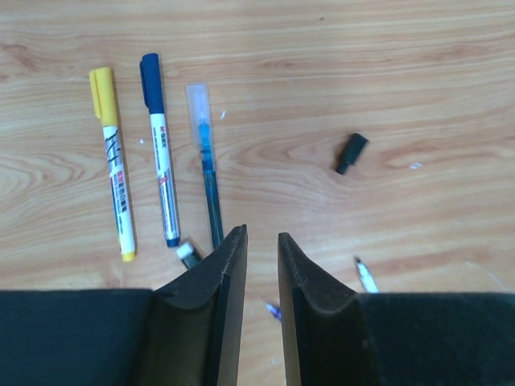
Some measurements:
Which way, left or right, should a helper shove the black cap near [356, 142], as seen by the camera, so the gap between it and the gripper shrinks?
Answer:
left
Is the gripper's right side, from the camera's view, the side facing the black cap near [356, 142]?
Answer:
yes
